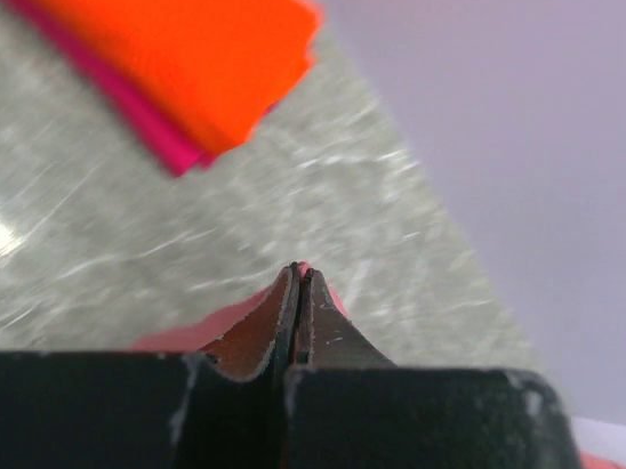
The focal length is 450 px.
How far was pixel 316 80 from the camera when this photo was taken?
1.671 feet

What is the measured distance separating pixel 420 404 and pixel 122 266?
0.364 meters

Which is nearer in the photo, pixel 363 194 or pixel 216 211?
pixel 216 211

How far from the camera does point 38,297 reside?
320mm

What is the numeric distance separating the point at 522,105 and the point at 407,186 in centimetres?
17.8

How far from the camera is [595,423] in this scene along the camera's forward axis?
0.875 m

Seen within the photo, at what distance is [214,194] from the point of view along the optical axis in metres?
0.416

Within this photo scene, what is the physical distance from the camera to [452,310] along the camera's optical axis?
0.655 meters

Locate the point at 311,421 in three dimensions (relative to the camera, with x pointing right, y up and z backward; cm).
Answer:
(0.0, -1.3, -3.1)

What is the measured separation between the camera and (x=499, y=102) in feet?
1.611

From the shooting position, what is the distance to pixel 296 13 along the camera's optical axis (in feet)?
1.362

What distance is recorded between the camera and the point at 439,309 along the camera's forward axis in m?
0.631

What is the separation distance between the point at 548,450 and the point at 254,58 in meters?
0.384

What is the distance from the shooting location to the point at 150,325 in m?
0.370

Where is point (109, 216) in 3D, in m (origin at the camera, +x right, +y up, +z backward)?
(-0.161, 0.014, -0.354)

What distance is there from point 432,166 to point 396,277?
6.49 inches

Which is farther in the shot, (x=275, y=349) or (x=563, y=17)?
(x=563, y=17)

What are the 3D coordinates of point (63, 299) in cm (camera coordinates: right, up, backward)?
(-18.3, -4.8, -33.0)

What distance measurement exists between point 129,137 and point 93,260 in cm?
10.4

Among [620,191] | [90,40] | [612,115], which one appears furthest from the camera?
[620,191]

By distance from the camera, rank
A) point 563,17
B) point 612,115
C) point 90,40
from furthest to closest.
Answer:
1. point 612,115
2. point 563,17
3. point 90,40

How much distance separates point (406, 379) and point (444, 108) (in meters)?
0.549

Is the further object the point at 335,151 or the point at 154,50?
the point at 335,151
